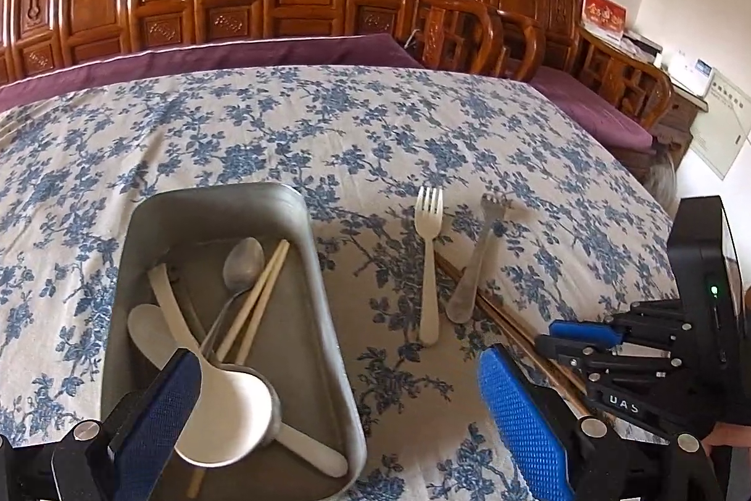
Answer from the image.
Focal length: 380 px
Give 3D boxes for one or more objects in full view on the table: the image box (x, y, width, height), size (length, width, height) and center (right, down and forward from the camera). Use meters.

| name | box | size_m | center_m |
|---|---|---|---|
| metal fork | [446, 193, 60, 131] | [0.163, 0.024, 0.016] | [0.090, -0.004, 0.320] |

